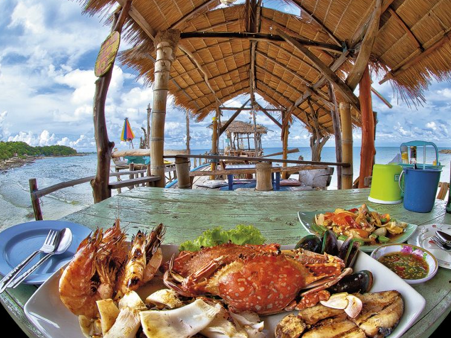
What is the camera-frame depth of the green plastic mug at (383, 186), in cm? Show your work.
Edge pixels: (385, 164), (385, 204)
Real size across the line of sight ≈ 22.1 cm
Apparent size = 204 − 164 = 40 px
Focal length ≈ 260 px
Distance = focal length × real size / apparent size = 260 × 22.1 / 40 = 143.7 cm
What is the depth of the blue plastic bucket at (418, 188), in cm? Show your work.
Edge pixels: (420, 164), (420, 213)
Real size across the line of sight ≈ 26.4 cm
Apparent size = 213 − 164 = 49 px
Distance = focal length × real size / apparent size = 260 × 26.4 / 49 = 140.1 cm
